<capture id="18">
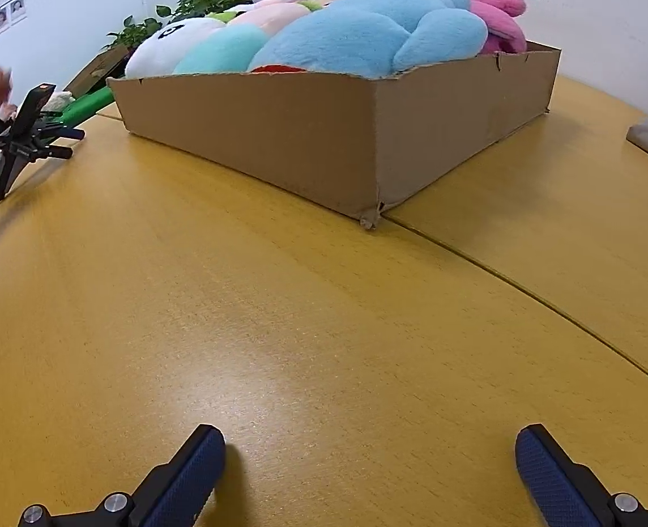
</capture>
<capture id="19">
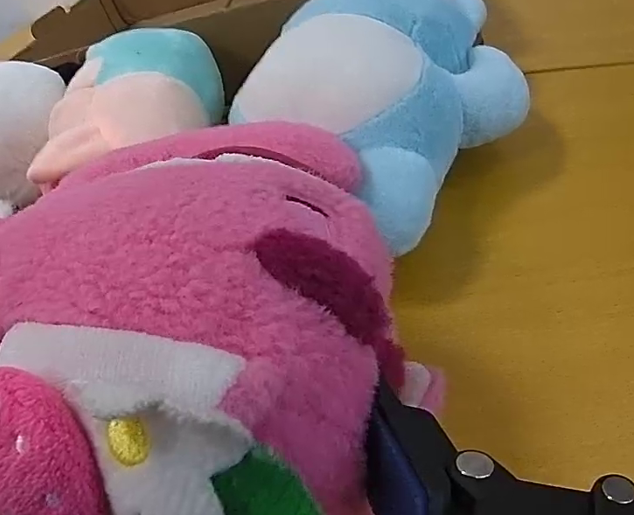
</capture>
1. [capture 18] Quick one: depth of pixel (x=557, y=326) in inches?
5.0 inches.
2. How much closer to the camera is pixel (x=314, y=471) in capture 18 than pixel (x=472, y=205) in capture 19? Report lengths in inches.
6.9 inches.
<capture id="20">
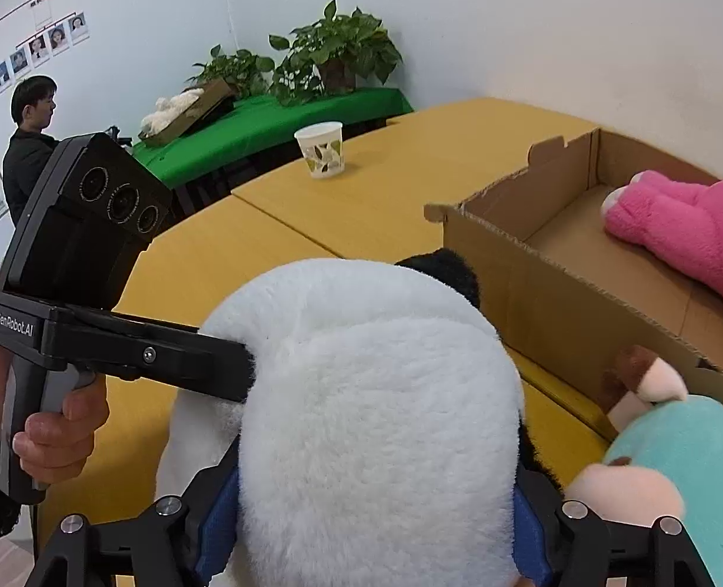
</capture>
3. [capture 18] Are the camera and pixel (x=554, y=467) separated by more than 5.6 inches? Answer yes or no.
No.
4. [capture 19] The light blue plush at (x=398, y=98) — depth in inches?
9.0 inches.
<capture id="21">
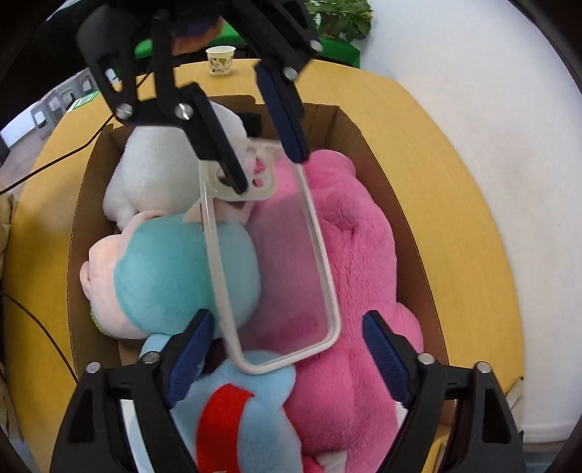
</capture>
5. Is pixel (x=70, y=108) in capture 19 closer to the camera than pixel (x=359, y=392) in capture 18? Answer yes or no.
No.
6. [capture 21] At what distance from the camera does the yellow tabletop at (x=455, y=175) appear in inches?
18.9 inches.
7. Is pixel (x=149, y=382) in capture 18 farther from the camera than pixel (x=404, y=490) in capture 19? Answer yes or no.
Yes.
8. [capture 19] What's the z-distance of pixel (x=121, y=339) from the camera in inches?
3.2 inches.
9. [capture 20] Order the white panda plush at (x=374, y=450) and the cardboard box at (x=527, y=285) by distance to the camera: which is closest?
The white panda plush.
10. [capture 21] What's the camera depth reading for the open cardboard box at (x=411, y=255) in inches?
8.8 inches.
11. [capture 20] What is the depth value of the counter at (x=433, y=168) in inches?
19.3 inches.
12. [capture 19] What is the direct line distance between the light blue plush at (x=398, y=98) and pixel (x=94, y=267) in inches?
6.9 inches.
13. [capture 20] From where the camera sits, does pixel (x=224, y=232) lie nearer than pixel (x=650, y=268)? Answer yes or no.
No.
